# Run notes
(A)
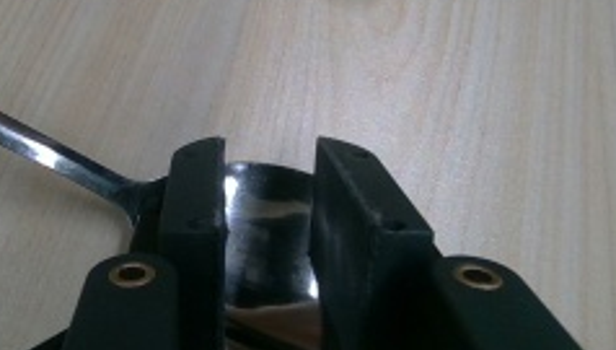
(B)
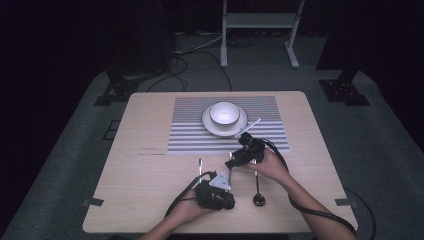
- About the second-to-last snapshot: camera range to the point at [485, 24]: 149 mm
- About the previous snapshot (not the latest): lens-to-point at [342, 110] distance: 129 mm
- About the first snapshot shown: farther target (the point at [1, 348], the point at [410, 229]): The point at [1, 348]
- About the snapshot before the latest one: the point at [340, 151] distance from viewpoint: 93 mm
